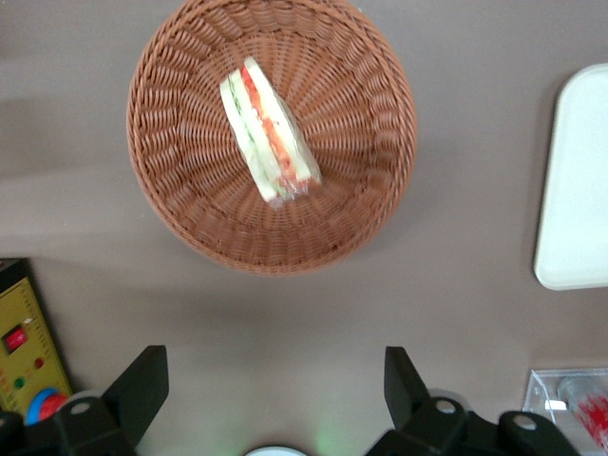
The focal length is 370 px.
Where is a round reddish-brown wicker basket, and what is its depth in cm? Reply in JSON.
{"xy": [181, 210], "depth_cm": 42.2}
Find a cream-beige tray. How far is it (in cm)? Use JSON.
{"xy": [576, 190], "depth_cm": 43.7}
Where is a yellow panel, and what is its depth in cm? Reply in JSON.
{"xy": [25, 356], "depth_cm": 47.8}
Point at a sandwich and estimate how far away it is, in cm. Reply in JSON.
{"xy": [270, 136], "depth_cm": 32.9}
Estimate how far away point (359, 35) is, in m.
0.330
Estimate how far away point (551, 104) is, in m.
0.402
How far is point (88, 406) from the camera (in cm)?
10.4
